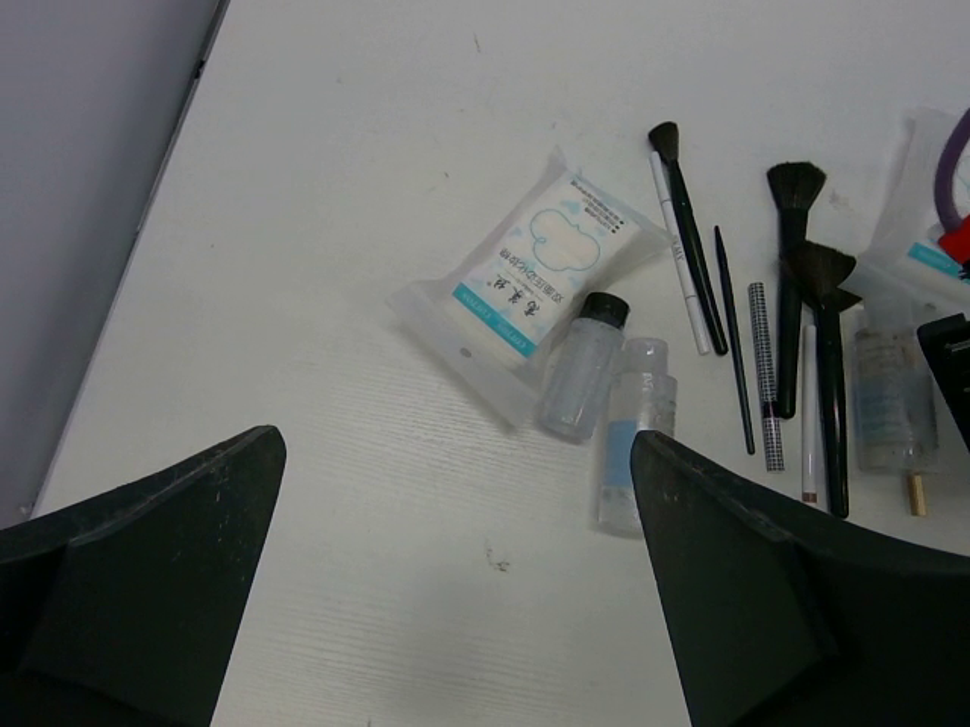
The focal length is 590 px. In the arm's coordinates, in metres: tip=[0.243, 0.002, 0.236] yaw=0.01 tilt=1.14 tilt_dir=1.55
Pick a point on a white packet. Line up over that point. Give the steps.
White packet: pixel (490, 317)
Going straight down, the gripper lands at: (450, 493)
Offset right in the picture ≈ 0.022 m
Offset up in the picture ≈ 0.104 m
Picture right, in the arm's axes = (cos(yaw), sin(yaw)) = (cos(0.01), sin(0.01)) = (1.000, 0.010)
Picture up, in the arm's axes = (-sin(yaw), cos(yaw)) = (-0.010, 1.000)
Move = offset right × picture right + offset up × picture up = 0.022 × (1.000, 0.010) + 0.104 × (-0.010, 1.000) = (0.021, 0.104) m
Goal = tip + move = (0.243, 0.002) + (0.021, 0.104) = (0.264, 0.106) m
Distance to move = √(0.021² + 0.104²) = 0.106 m
Already lined up (within 0.02 m)? 0.106 ≥ 0.02, so no
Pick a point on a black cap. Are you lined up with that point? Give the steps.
Black cap: pixel (608, 309)
Going straight down, the gripper lands at: (450, 493)
Offset right in the picture ≈ 0.096 m
Offset up in the picture ≈ 0.111 m
Picture right, in the arm's axes = (cos(yaw), sin(yaw)) = (cos(0.01), sin(0.01)) = (1.000, 0.010)
Picture up, in the arm's axes = (-sin(yaw), cos(yaw)) = (-0.010, 1.000)
Move = offset right × picture right + offset up × picture up = 0.096 × (1.000, 0.010) + 0.111 × (-0.010, 1.000) = (0.095, 0.112) m
Goal = tip + move = (0.243, 0.002) + (0.095, 0.112) = (0.338, 0.114) m
Distance to move = √(0.095² + 0.112²) = 0.147 m
Lined up (within 0.02 m)? 0.147 ≥ 0.02, so no
